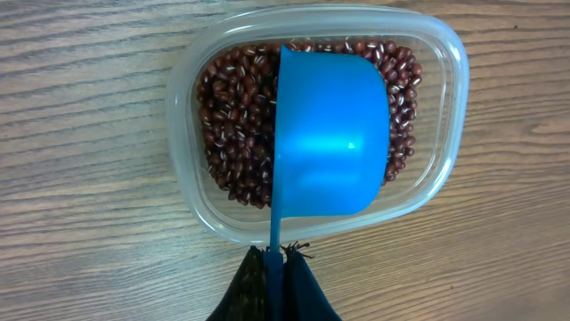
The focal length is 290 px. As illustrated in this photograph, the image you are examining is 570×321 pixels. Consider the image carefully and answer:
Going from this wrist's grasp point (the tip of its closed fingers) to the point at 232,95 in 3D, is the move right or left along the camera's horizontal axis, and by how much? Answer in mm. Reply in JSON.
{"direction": "left", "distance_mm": 27}

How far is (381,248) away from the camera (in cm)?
28.7

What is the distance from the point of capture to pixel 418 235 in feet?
0.965

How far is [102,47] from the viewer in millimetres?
170

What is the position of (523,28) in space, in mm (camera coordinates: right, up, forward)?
(204, 111, 242)

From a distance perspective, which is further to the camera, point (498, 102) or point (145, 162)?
point (498, 102)

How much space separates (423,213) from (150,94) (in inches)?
10.38

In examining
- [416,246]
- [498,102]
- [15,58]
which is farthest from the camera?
[416,246]

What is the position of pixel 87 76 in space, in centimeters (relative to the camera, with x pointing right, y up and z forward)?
(-11.8, 5.0, 17.3)

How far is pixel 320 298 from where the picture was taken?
63 millimetres

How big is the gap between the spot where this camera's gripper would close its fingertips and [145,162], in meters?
0.145

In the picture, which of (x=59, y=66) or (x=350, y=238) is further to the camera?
(x=350, y=238)

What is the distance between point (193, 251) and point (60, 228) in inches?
3.68

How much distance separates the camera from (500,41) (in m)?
0.241

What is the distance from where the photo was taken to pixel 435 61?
22.3 centimetres

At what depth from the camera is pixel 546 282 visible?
1.277 ft

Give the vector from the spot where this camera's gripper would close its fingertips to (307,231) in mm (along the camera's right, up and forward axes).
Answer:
(22, -27, 153)

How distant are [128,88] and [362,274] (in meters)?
0.264

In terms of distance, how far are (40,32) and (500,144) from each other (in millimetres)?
373

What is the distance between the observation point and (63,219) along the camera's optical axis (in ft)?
0.650

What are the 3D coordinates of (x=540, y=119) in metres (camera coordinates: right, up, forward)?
(0.255, 0.040, 0.283)

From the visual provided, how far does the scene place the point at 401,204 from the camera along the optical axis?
264 millimetres

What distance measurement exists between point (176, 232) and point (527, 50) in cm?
33.5

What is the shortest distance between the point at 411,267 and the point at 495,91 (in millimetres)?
192

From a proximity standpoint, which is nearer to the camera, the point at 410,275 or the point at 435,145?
the point at 435,145

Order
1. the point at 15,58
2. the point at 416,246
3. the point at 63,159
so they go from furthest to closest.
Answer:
the point at 416,246 → the point at 63,159 → the point at 15,58

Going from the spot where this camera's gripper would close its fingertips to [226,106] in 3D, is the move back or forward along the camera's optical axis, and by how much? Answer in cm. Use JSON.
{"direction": "forward", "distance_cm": 6.3}
